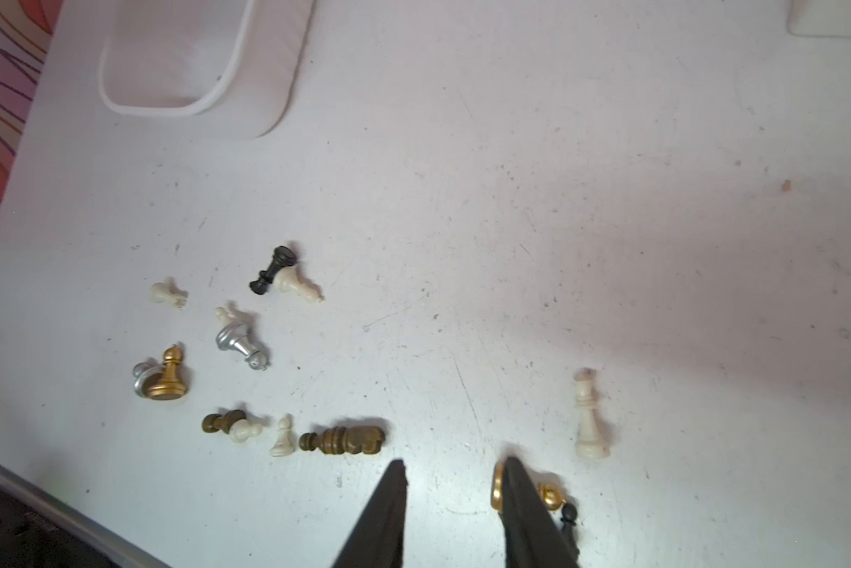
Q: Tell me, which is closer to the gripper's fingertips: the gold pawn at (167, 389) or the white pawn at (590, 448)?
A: The white pawn
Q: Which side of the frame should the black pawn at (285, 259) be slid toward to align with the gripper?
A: Right
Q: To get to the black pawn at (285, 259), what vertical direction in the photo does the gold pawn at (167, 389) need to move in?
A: Up
